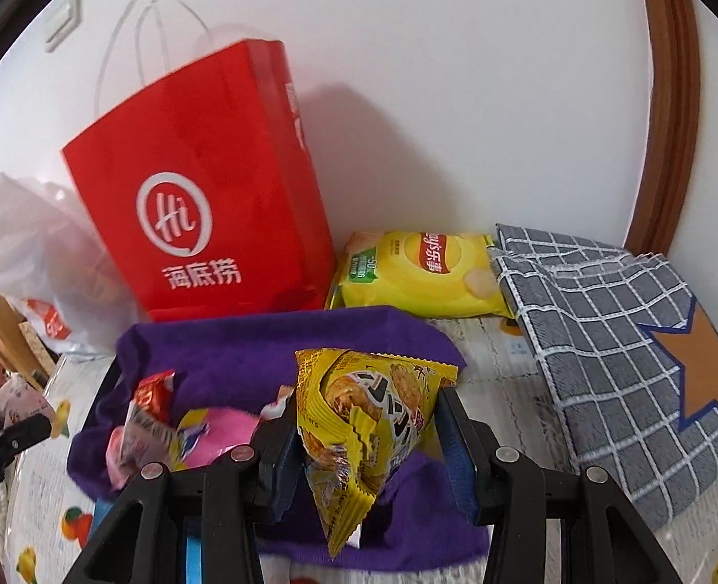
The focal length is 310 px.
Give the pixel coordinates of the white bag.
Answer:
(23, 253)

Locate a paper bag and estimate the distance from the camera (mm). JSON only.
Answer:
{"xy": [206, 187], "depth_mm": 216}

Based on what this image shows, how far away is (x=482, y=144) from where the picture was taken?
30.7cm

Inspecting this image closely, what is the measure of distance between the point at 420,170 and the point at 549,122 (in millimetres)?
171

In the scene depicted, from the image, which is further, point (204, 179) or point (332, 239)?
point (332, 239)

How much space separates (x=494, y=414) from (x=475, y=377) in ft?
0.125

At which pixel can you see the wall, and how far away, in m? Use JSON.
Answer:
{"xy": [445, 95], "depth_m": 0.276}

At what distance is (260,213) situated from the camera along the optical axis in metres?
0.231

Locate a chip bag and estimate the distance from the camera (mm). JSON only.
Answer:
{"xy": [419, 272], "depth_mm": 302}

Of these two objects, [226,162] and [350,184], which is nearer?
[226,162]

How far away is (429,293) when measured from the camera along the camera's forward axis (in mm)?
290

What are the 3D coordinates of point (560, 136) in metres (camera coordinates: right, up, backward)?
(0.237, 0.192, -0.285)

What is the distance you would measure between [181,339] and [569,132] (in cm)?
51.5

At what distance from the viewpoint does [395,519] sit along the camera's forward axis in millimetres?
148

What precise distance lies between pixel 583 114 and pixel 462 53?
0.546 feet

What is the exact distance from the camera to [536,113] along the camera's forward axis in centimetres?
27.3

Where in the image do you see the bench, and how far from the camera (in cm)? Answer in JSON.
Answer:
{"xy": [511, 401], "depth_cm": 22.3}

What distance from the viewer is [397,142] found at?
314 millimetres

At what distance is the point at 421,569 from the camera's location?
0.138m

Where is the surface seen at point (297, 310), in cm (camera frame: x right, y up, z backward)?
(-5.9, -1.7, -29.4)

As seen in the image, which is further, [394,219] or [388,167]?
[394,219]

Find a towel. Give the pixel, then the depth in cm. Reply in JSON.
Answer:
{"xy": [246, 355], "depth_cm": 30.0}

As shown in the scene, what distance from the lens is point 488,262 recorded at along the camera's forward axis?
305 millimetres
